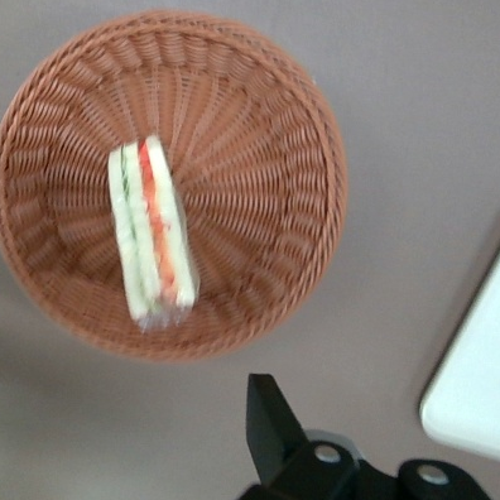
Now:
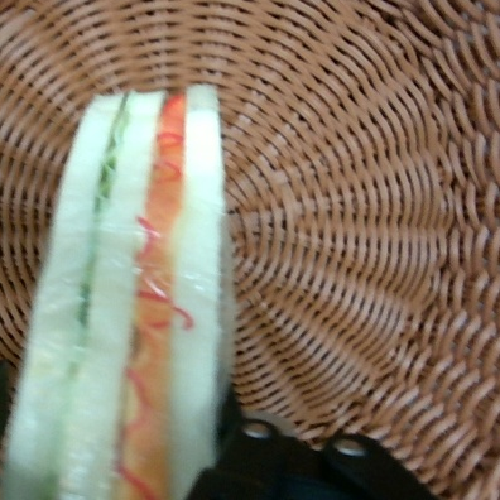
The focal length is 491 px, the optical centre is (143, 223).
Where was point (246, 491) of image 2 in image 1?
on the gripper
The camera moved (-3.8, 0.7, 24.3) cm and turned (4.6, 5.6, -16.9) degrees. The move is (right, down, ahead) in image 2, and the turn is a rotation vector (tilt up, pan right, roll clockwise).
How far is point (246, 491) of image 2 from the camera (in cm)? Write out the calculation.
In image 1: it moves with the camera, so can't triangulate
Depth ≈ 8.6 cm
